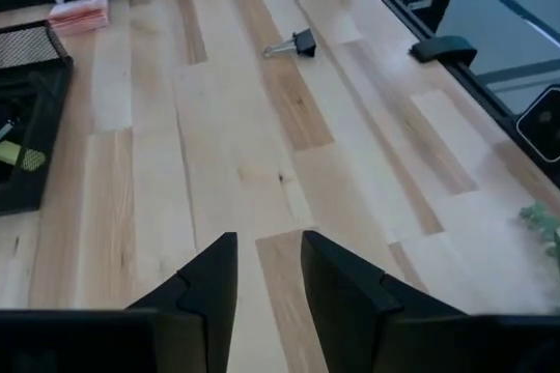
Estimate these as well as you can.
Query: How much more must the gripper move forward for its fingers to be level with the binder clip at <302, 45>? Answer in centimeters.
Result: roughly 30.0 cm
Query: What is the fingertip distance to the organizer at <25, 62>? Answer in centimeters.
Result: roughly 41.6 cm
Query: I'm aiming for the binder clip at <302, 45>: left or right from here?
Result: right
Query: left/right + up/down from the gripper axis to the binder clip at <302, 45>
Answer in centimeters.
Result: right: 5.6 cm, up: 8.0 cm
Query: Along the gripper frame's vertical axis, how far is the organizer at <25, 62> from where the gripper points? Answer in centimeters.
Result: up: 6.3 cm
